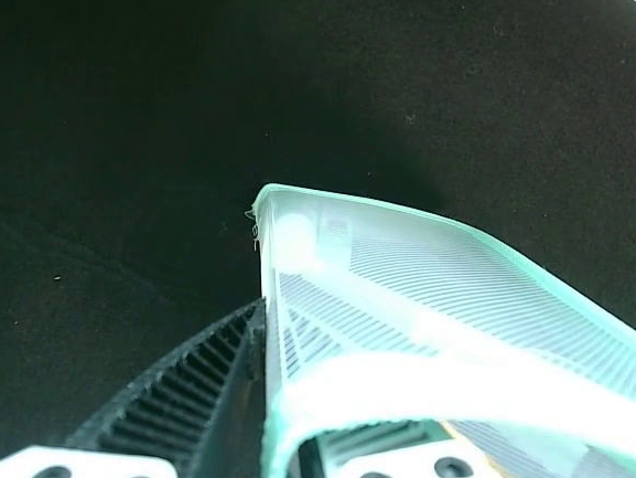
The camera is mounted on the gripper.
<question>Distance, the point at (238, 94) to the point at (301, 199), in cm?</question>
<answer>5.4 cm or so.</answer>
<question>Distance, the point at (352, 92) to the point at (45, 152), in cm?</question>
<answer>13.4 cm or so.</answer>
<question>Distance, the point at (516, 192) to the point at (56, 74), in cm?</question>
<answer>21.0 cm or so.</answer>
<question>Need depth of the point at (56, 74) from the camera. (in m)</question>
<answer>Roughly 0.208 m from the viewpoint.</answer>
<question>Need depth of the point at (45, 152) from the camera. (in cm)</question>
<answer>The point at (45, 152) sits about 21.1 cm away.</answer>
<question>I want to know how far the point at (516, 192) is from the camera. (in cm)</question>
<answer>About 23.8 cm from the camera.</answer>
